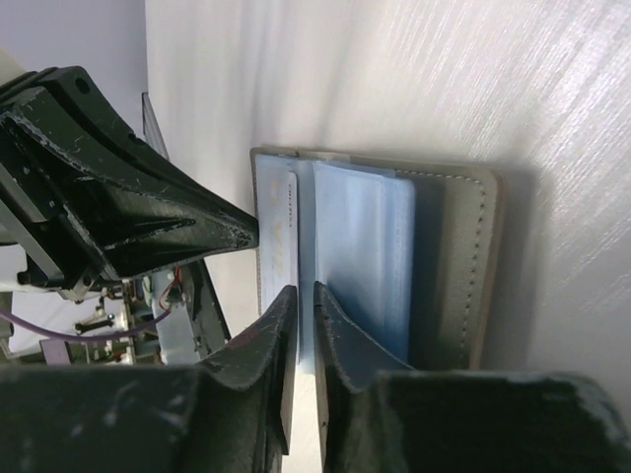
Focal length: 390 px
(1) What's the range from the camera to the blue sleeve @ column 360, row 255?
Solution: 12 cm.
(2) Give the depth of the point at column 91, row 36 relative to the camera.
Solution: Estimated at 56 cm.
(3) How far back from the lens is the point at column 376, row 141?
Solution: It's 13 cm away.
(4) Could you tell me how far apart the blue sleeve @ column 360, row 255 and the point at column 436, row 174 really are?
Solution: Looks like 3 cm.
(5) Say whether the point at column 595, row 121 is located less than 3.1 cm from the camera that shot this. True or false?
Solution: False
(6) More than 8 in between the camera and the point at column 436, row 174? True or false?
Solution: False
